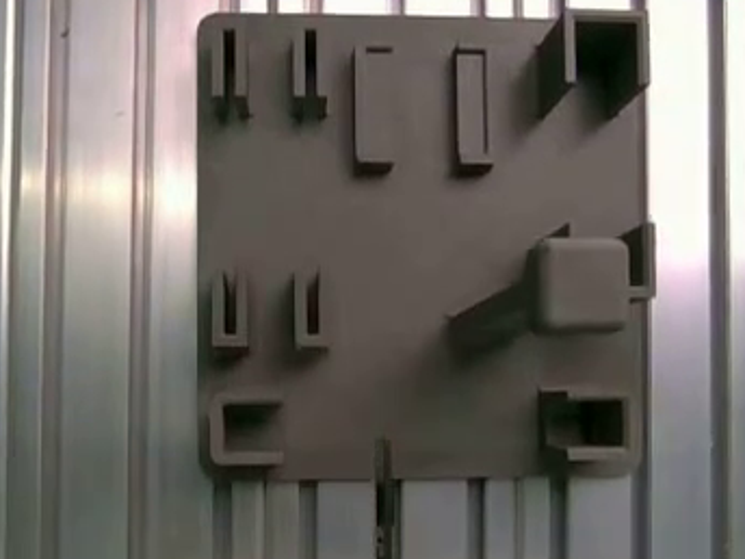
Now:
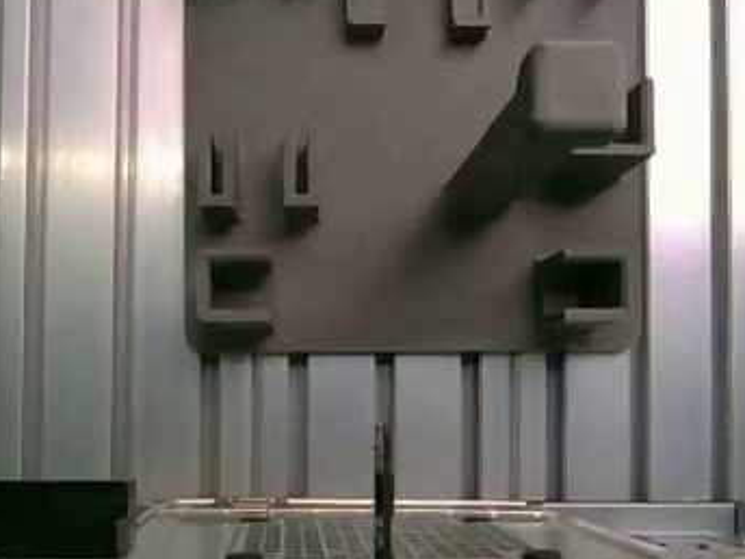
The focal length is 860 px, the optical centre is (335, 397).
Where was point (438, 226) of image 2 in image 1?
[444, 353]
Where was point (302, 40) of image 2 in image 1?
[312, 173]
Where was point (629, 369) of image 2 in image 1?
[630, 491]
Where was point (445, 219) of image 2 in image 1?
[451, 347]
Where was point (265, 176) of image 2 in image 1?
[276, 304]
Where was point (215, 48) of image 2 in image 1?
[227, 182]
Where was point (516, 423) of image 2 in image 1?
[520, 545]
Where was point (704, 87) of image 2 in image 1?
[705, 214]
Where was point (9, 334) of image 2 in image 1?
[27, 462]
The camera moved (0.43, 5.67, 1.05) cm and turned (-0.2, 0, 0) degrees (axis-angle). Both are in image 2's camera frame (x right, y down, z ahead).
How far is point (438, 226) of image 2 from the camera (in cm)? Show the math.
Match in image 1: (444, 353)
Lens distortion: small
Corrected for the turn = (444, 353) rotated by (0.2, 0, 0) degrees = (444, 350)
Parallax in y = 350 − 226 = 124 px
Pixels from centre = 350 − 397 = -47 px
Depth = (focal length × move down − pixels from centre × move ahead) / parallax = (860 × 5.67 − (-47) × 1.05) / 124 = (4876.2 − (-49.35)) / 124 = 4925.55 / 124 = 39.7 cm
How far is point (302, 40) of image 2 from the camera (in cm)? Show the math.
Match in image 1: (312, 173)
Lens distortion: small
Corrected for the turn = (312, 173) rotated by (0.2, 0, 0) degrees = (312, 170)
Parallax in y = 170 − 40 = 130 px
Pixels from centre = 170 − 397 = -227 px
Depth = (focal length × move down − pixels from centre × move ahead) / parallax = (860 × 5.67 − (-227) × 1.05) / 130 = (4876.2 − (-238.35)) / 130 = 5114.55 / 130 = 39.3 cm
